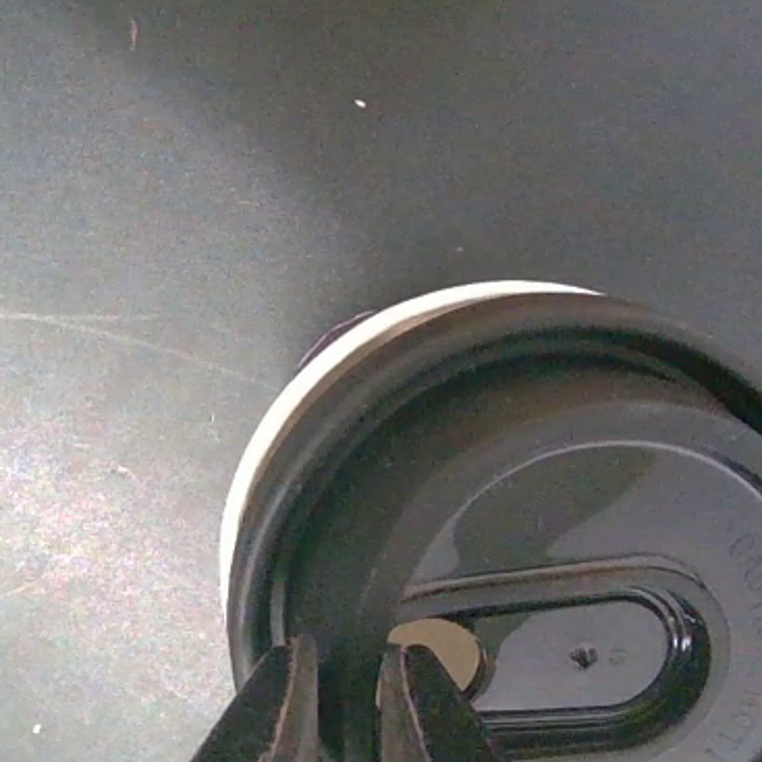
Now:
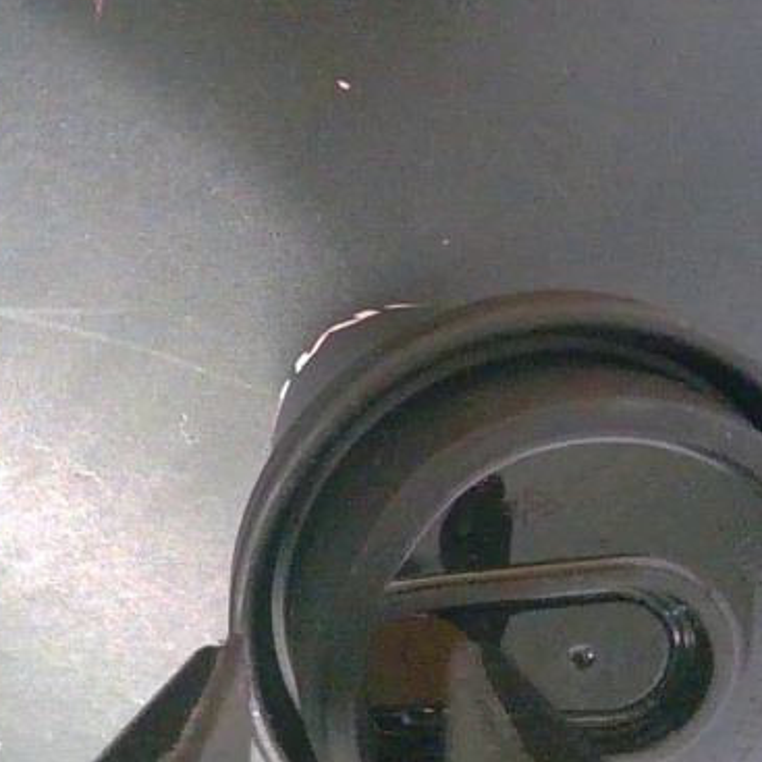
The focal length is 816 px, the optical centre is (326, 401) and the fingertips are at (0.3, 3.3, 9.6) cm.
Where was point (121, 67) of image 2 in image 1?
[153, 93]
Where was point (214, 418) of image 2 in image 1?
[240, 417]
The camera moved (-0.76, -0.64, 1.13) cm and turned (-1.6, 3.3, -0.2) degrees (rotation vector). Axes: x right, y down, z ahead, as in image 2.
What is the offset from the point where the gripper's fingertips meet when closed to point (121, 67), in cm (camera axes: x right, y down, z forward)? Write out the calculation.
Same point in image 1: (153, 93)
Lens distortion: small
Corrected for the turn = (153, 93) rotated by (1.6, -3.3, 0.2) degrees = (102, 61)
Shift in x = 102 − 121 = -19 px
Pixels from centre = 102 − 326 = -224 px
Depth = (focal length × move right − pixels from centre × move ahead) / shift = (816 × (-0.76) − (-224) × 1.13) / (-19) = (-620.16 − (-253.12)) / (-19) = -367.04 / (-19) = 19.3 cm
Right of the camera = (x − centre x) × depth / focal length = (121 − 326) × 19.3 / 816 = -4.8 cm
Down from the camera = (y − centre y) × depth / focal length = (67 − 401) × 19.3 / 816 = -7.9 cm
Offset = (right, down, depth) − fingertips = (-4.8, -7.9, 19.3) − (0.3, 3.3, 9.6) = (-5.1, -11.2, 9.7) cm
Between the fingers? no
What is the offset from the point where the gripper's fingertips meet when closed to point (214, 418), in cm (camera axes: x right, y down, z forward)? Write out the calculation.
Same point in image 1: (240, 417)
Lens distortion: small
Corrected for the turn = (240, 417) rotated by (1.6, -3.3, 0.2) degrees = (192, 394)
Shift in y = 394 − 418 = -24 px
Pixels from centre = 394 − 401 = -7 px
Depth = (focal length × move down − pixels from centre × move ahead) / shift = (816 × (-0.64) − (-7) × 1.13) / (-24) = (-522.24 − (-7.91)) / (-24) = -514.33 / (-24) = 21.4 cm
Right of the camera = (x − centre x) × depth / focal length = (214 − 326) × 21.4 / 816 = -2.9 cm
Down from the camera = (y − centre y) × depth / focal length = (418 − 401) × 21.4 / 816 = 0.4 cm
Offset = (right, down, depth) − fingertips = (-2.9, 0.4, 21.4) − (0.3, 3.3, 9.6) = (-3.2, -2.9, 11.8) cm
Between the fingers? no
